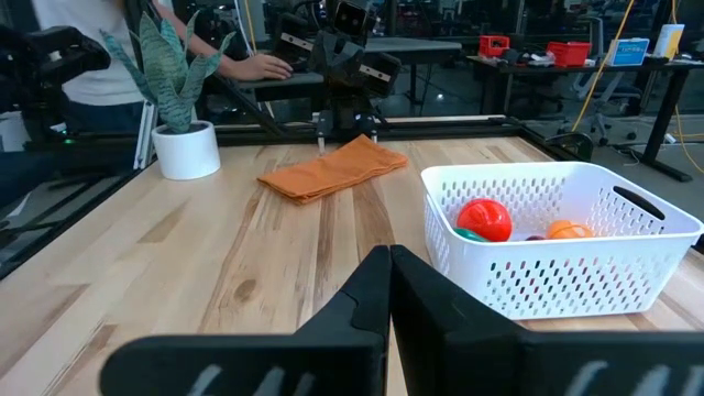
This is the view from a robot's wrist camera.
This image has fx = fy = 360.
Input: By what amount is pixel 671,189 deeper than pixel 430,223 in millimetres? Number only.
Output: 2100
Input: Relative to the camera, is pixel 380,268 nearer than pixel 67,275?
Output: Yes.
Input: At what distance from the camera does pixel 679,222 appear in millimetres? Number only.
Output: 281
Input: the depth at pixel 664,282 in millimetres? Number only.
Output: 285
Input: Estimate how far from the lens pixel 285,283 is. In millimetres, please. Number only.
Output: 345
